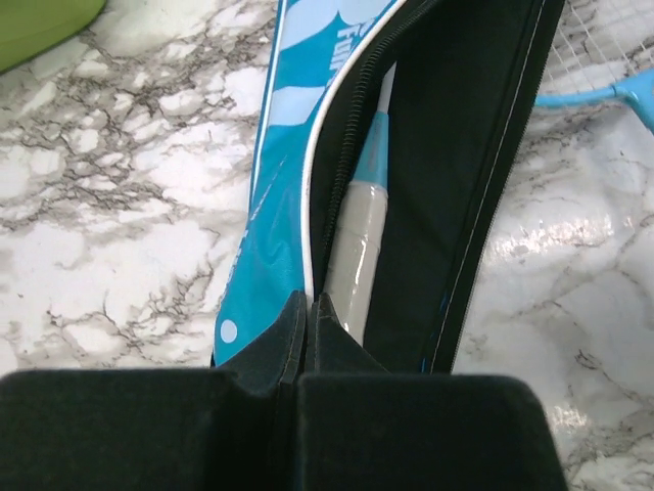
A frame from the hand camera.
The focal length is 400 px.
From where the picture was taken, the spot at <3, 279> is about 33.4 cm away.
From the viewpoint of this photo, the spot at <1, 308> is 32.9 cm away.
Measured from the camera, the spot at <383, 309> is 25.7 cm away.
Seen from the camera, the spot at <242, 30> lies at a depth of 32.1 cm.
The distance separating the spot at <463, 273> and the spot at <242, 30> is roughly 25.6 cm.
Of the spot at <463, 273> and the spot at <167, 395>, the one in front from the camera's view is the spot at <167, 395>.
The spot at <237, 367> sits 8.0 cm from the camera.
The Euclidean distance from the spot at <167, 395> to the spot at <1, 308> measures 39.6 cm.
